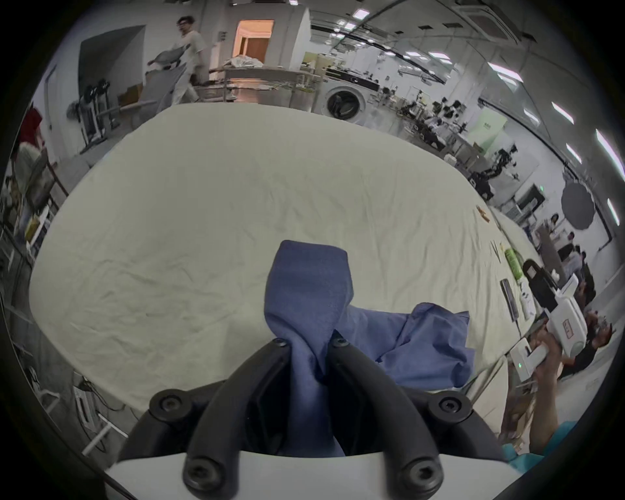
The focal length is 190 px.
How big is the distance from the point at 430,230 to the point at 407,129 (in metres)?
5.425

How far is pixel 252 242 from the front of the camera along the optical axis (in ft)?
0.989

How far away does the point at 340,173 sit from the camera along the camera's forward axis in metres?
0.483

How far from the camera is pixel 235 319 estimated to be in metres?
0.231

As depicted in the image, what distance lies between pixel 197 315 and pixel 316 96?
2.274 m

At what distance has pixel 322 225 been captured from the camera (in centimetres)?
36.0

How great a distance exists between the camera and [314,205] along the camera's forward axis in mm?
385

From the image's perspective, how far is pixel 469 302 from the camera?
1.150 feet

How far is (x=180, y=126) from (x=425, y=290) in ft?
3.139

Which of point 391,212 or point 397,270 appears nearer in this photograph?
point 397,270

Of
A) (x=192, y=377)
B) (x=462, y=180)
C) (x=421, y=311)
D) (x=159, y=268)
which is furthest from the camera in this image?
(x=462, y=180)

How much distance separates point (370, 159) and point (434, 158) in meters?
0.715

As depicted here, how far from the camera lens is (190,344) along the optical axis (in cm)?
19.5

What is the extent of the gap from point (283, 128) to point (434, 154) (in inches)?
176.13

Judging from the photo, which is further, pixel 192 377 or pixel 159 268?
pixel 159 268

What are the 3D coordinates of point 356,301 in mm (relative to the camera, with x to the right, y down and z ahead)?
(71, 84, 290)

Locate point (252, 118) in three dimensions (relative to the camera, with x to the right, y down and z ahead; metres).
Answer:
(-0.249, -0.548, 0.610)

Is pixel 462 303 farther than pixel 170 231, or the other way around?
pixel 462 303

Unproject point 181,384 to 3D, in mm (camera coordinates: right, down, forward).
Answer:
(-176, 179, 161)

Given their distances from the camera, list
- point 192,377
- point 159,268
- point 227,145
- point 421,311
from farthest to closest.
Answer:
point 227,145
point 421,311
point 159,268
point 192,377

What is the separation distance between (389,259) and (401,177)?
392mm

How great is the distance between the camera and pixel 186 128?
485 mm

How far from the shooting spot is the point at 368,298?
11.78 inches
